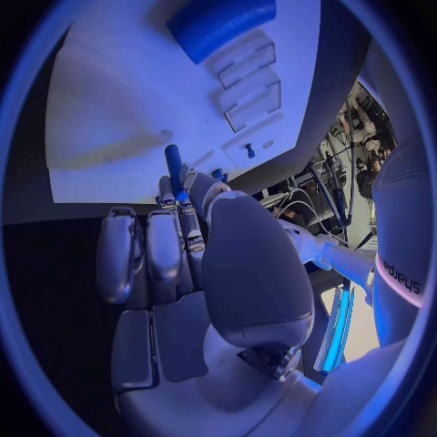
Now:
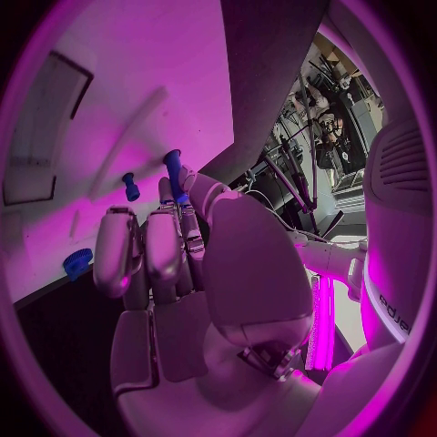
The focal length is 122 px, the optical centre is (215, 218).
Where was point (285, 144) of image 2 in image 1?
[329, 160]
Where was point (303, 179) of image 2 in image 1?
[341, 195]
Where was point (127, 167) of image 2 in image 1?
[251, 140]
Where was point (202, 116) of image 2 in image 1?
[287, 128]
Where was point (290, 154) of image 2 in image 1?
[334, 172]
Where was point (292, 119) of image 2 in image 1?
[340, 138]
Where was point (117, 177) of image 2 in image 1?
[244, 143]
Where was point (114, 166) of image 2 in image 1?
[248, 136]
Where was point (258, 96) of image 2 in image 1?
[314, 122]
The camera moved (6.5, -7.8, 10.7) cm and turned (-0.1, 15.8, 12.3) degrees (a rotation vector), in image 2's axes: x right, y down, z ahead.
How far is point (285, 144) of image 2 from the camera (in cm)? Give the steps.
In image 1: (329, 160)
Lens distortion: too large to triangulate
Depth ≈ 55.3 cm
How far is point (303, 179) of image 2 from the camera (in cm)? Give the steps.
In image 1: (341, 195)
Lens distortion: too large to triangulate
Depth ≈ 51.7 cm
